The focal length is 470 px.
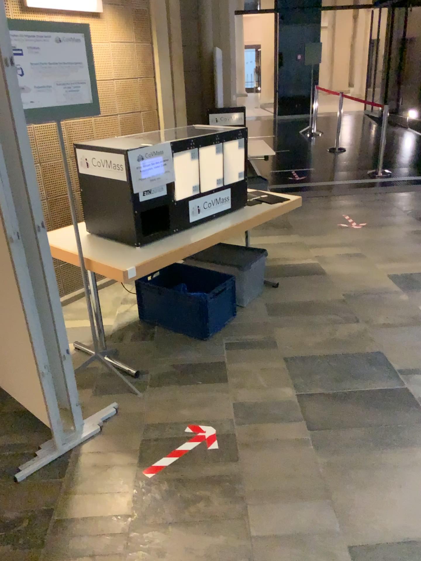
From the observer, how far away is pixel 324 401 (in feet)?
7.82

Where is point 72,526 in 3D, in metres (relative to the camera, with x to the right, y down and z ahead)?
(-0.52, 0.96, 1.78)

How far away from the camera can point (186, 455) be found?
207 cm

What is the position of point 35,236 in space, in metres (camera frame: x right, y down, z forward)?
(-0.68, -0.15, 1.82)

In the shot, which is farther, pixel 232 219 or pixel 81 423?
pixel 232 219

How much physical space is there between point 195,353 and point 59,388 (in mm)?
908

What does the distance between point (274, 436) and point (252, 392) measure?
346 millimetres

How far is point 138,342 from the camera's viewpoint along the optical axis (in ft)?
9.84

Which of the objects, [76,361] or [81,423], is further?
[76,361]

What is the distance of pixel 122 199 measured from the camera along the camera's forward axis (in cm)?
243

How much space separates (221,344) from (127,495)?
1218 mm

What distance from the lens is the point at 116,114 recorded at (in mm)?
3619

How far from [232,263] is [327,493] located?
5.94ft

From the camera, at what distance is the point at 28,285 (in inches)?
74.2

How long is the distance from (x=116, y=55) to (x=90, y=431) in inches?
108

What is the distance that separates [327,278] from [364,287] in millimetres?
315

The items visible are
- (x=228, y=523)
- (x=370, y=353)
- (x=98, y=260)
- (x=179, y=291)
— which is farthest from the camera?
(x=179, y=291)

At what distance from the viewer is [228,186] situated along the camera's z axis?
2.97 m

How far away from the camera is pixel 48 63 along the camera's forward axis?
2.01 m

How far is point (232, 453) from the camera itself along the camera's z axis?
81.7 inches

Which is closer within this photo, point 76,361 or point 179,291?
point 76,361

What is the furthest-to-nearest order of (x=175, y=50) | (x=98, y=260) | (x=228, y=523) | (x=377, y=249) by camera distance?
(x=377, y=249) > (x=175, y=50) > (x=98, y=260) > (x=228, y=523)

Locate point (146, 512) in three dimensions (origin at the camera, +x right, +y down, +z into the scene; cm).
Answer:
(-24, 93, 182)
